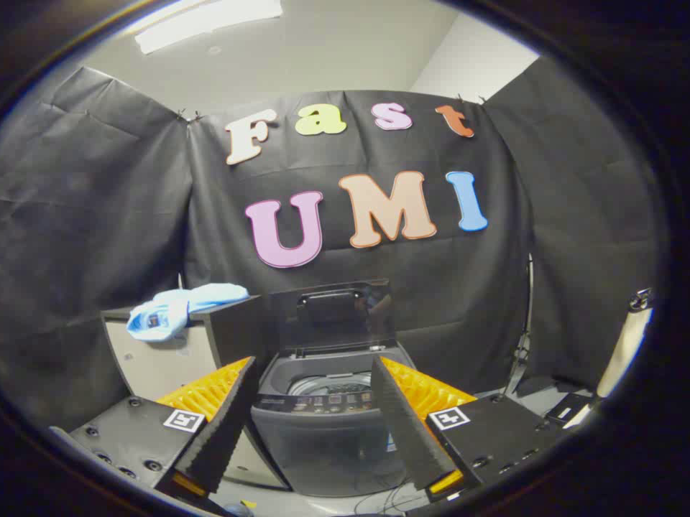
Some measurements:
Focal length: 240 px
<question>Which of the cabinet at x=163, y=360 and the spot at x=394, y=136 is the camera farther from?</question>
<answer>the spot at x=394, y=136</answer>
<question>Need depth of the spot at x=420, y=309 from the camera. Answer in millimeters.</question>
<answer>819 mm</answer>
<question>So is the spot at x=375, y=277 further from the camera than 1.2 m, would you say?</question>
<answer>no</answer>
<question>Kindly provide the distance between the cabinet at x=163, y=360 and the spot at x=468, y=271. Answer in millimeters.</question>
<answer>1009 mm</answer>
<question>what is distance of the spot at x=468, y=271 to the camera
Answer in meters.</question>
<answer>0.827 m</answer>
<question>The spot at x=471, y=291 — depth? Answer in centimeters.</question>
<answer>82.3 cm</answer>
